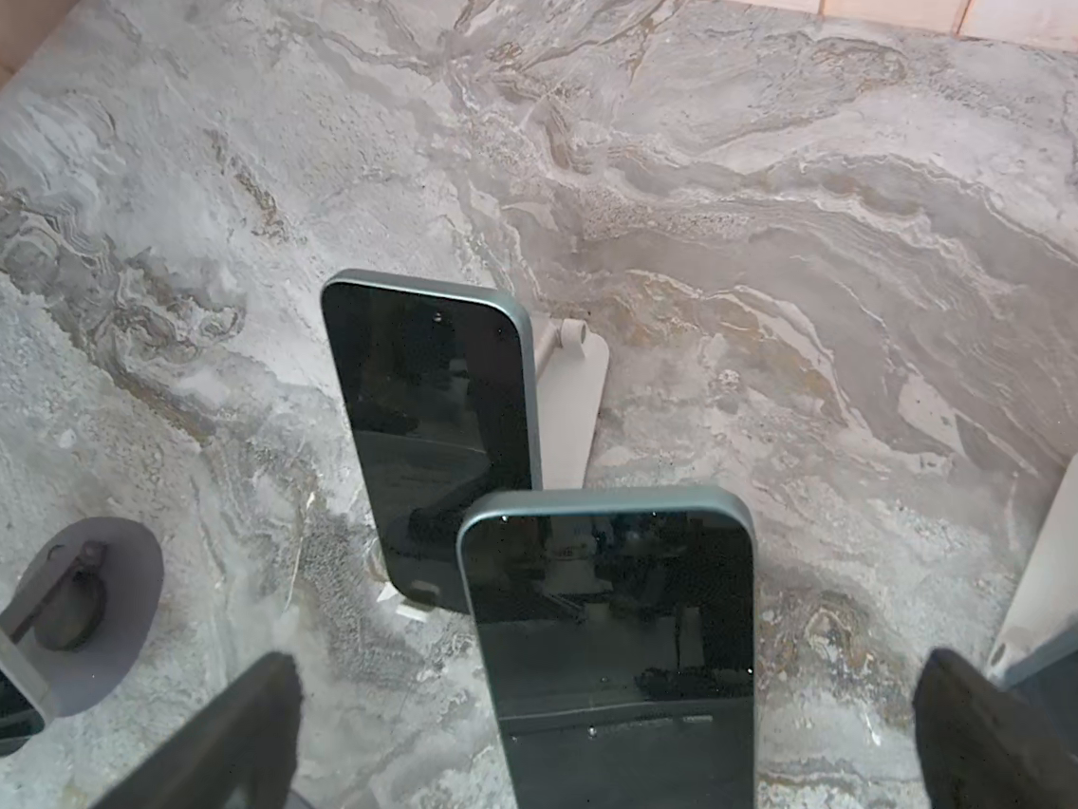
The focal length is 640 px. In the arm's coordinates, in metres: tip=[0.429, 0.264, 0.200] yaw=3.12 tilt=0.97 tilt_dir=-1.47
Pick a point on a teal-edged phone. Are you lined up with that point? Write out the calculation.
Teal-edged phone: at (609, 693)
Going straight down, the gripper lands at: (651, 683)
Offset right in the picture: about -0.012 m
Offset up in the picture: about -0.002 m
Picture right, in the arm's axes = (cos(yaw), sin(yaw)) = (cos(3.12), sin(3.12)) = (-1.000, 0.022)
Picture up, in the arm's axes = (-sin(yaw), cos(yaw)) = (-0.022, -1.000)
Move = offset right * picture right + offset up * picture up = -0.012 * (-1.000, 0.022) + (-0.002) * (-0.022, -1.000) = (0.012, 0.002) m
Target = tip + move = (0.429, 0.264) + (0.012, 0.002) = (0.441, 0.266) m
Distance to move = sqrt(0.012^2 + 0.002^2) = 0.012 m
Lined up (within 0.02 m)? 0.012 < 0.02, so yes
